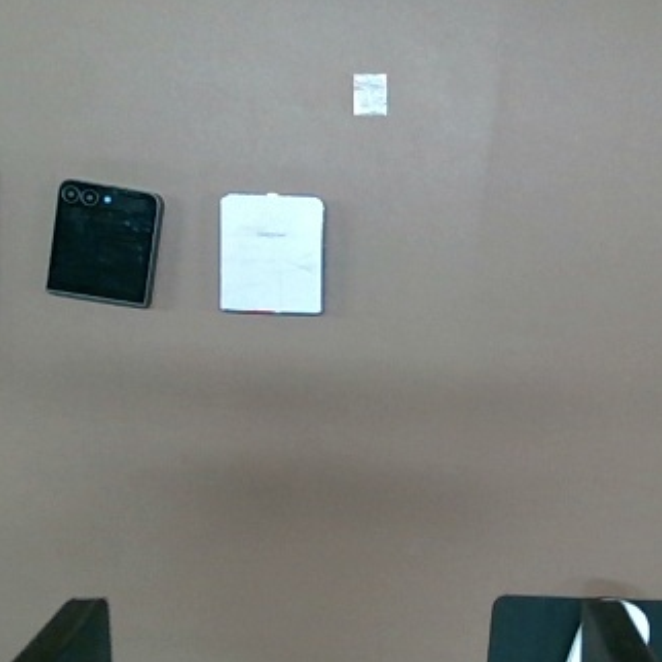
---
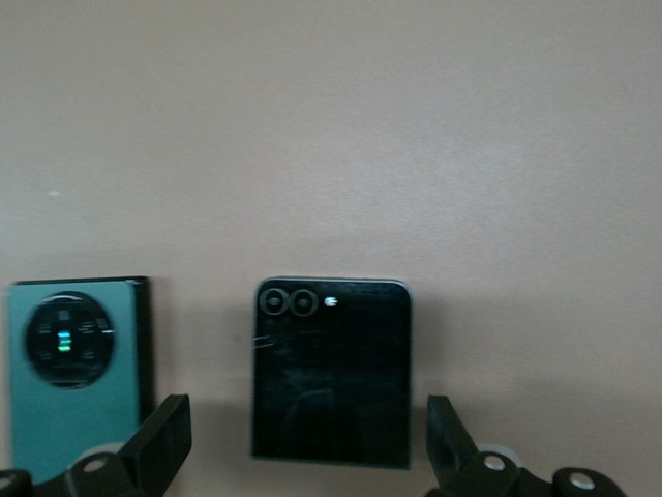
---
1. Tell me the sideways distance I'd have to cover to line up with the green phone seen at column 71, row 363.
11.7 cm left
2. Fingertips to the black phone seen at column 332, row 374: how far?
1.8 cm
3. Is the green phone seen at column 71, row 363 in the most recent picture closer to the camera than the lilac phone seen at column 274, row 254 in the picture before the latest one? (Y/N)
Y
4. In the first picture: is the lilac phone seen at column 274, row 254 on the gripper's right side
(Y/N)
N
